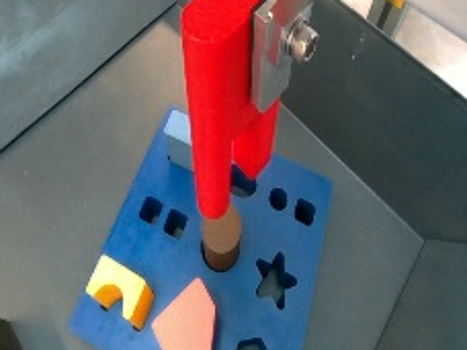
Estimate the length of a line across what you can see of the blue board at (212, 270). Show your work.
True size ≈ 23.0 cm
Edges: (109, 234), (310, 305)
Apparent size = sqrt((310 - 109)^2 + (305 - 234)^2) = 213 px
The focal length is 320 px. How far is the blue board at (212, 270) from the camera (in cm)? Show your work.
Depth = focal length * true size / apparent size = 320 * 23.0 / 213 = 34.6 cm
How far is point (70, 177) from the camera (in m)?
0.444
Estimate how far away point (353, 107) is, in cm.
42.6
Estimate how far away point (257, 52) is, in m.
0.125
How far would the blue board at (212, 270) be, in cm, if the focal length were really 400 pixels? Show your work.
Depth = focal length * true size / apparent size = 400 * 23.0 / 213 = 43.2 cm
